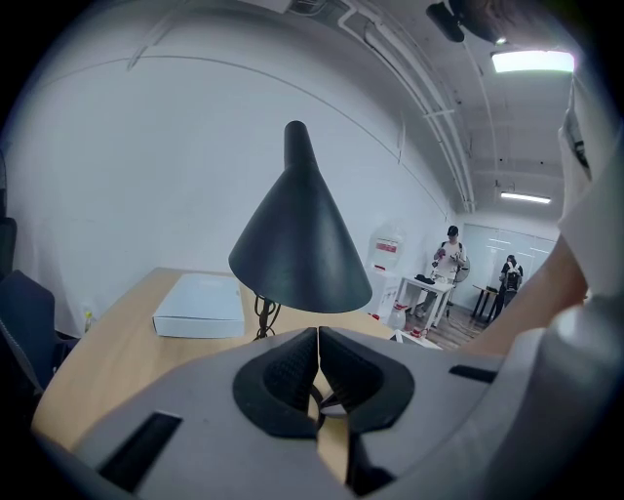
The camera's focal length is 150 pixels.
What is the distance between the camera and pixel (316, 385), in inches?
About 10.3 in from the camera.
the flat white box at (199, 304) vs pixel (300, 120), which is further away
Pixel (300, 120) is farther.
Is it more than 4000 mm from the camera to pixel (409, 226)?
nope
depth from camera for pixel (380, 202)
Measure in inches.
The depth is 53.7 in.
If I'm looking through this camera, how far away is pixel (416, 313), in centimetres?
I'd estimate 232.8 cm.
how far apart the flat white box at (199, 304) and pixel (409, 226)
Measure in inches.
My estimate is 86.9 in.
